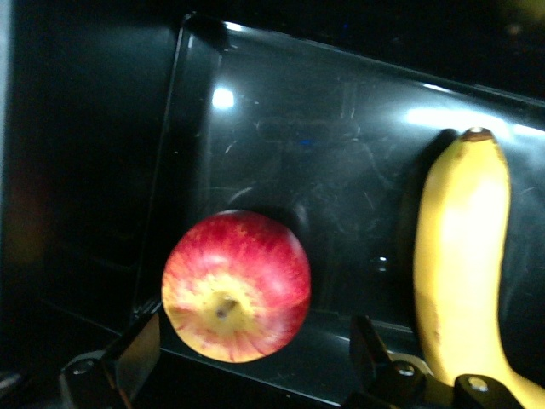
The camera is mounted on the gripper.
> Would you say the banana at (459,273) is left or right of the gripper?
right
> What's the distance between the gripper's fingertips and the apple at (236,285) (centimeters)? Just the number.
3.6
> In the wrist camera's image, what's the vertical gap between the banana at (459,273) and the gripper's pointing direction (centimeters)? Just the number. Positive means down.
-3.1
